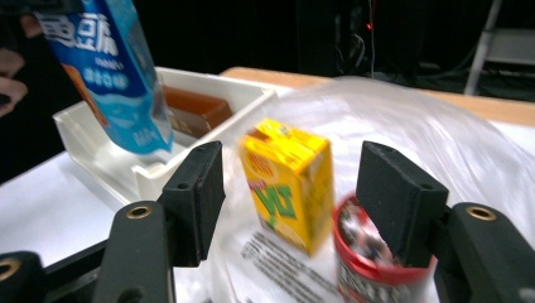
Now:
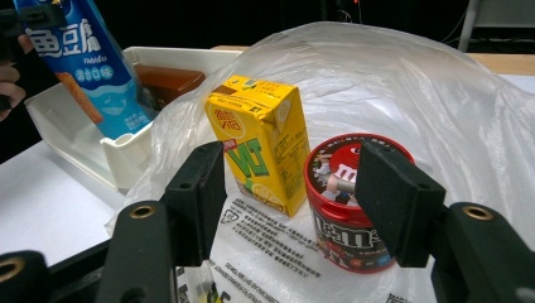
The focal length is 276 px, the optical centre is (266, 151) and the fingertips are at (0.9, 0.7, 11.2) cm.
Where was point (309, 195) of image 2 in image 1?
[337, 245]
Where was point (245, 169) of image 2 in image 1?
[270, 208]
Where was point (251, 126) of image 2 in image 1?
[284, 174]
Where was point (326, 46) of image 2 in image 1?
[355, 98]
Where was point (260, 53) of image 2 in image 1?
[293, 101]
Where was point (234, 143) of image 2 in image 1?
[262, 184]
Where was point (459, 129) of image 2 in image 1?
[483, 193]
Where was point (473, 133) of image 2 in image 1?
[497, 199]
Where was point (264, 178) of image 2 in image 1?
[289, 220]
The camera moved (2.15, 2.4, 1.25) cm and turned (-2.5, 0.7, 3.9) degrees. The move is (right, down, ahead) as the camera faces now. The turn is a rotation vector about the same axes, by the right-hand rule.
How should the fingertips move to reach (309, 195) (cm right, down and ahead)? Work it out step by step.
Same point in image 1: (337, 245)
Lens distortion: small
Corrected for the turn = (337, 245) rotated by (2.5, -0.7, -3.9) degrees = (338, 227)
Parallax in y = 227 - 195 = 32 px
Pixels from centre = 227 - 151 = 76 px
Depth = (focal length * move down - pixels from centre * move ahead) / parallax = (276 * 2.4 - 76 * 1.25) / 32 = (662.4 - 95) / 32 = 567.4 / 32 = 17.7 cm
Right of the camera = (x - centre x) * depth / focal length = (309 - 266) * 17.7 / 276 = 2.8 cm
Down from the camera = (y - centre y) * depth / focal length = (195 - 151) * 17.7 / 276 = 2.8 cm
Offset = (right, down, depth) - fingertips = (2.8, 2.8, 17.7) - (0.9, 0.7, 11.2) = (1.9, 2.1, 6.5) cm
Would closing now pinch that exact spot? no
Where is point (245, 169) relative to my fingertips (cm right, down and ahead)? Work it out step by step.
Same point in image 1: (270, 208)
Lens distortion: small
Corrected for the turn = (270, 208) rotated by (2.5, -0.7, -3.9) degrees = (270, 195)
Parallax in y = 195 - 169 = 26 px
Pixels from centre = 195 - 151 = 44 px
Depth = (focal length * move down - pixels from centre * move ahead) / parallax = (276 * 2.4 - 44 * 1.25) / 26 = (662.4 - 55) / 26 = 607.4 / 26 = 23.4 cm
Right of the camera = (x - centre x) * depth / focal length = (245 - 266) * 23.4 / 276 = -1.8 cm
Down from the camera = (y - centre y) * depth / focal length = (169 - 151) * 23.4 / 276 = 1.5 cm
Offset = (right, down, depth) - fingertips = (-1.8, 1.5, 23.4) - (0.9, 0.7, 11.2) = (-2.7, 0.8, 12.2) cm
Would closing now pinch that exact spot? no
